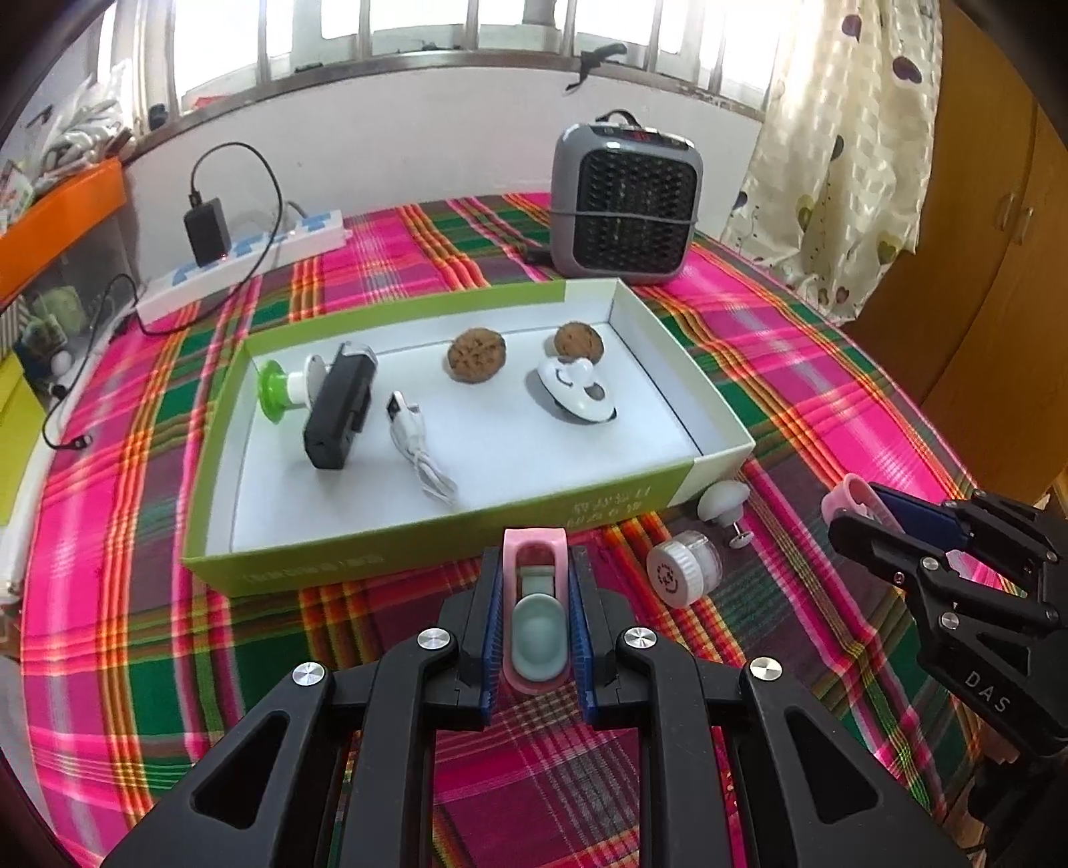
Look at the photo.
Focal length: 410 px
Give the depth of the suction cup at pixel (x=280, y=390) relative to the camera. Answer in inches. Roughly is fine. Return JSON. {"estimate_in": 7}
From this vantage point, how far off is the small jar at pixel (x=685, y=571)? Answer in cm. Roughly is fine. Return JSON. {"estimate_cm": 14}
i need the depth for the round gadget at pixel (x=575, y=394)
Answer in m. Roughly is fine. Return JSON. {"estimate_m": 0.19}
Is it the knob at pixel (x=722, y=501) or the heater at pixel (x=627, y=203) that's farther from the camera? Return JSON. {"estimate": "heater"}
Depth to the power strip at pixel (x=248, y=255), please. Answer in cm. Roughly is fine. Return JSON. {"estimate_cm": 30}
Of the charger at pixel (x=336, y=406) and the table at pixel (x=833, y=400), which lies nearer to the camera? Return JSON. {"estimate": "charger"}
